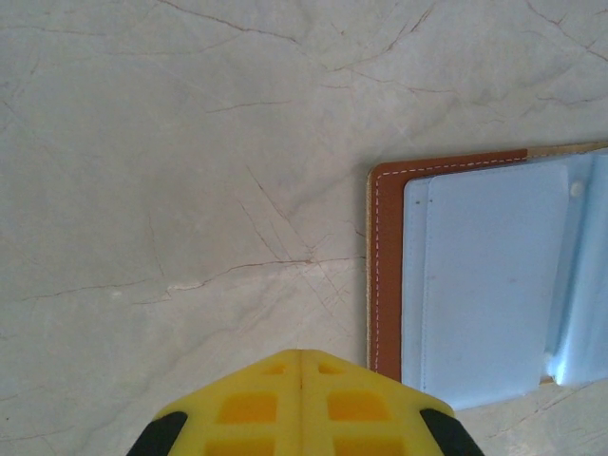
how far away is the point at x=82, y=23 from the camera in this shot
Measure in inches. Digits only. 3.7
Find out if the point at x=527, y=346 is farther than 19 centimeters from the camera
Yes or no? No
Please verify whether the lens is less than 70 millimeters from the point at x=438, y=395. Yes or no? No
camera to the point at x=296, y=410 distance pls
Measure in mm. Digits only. 64
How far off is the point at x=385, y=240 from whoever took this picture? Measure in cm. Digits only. 12.2
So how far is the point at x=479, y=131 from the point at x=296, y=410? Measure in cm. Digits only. 10.6
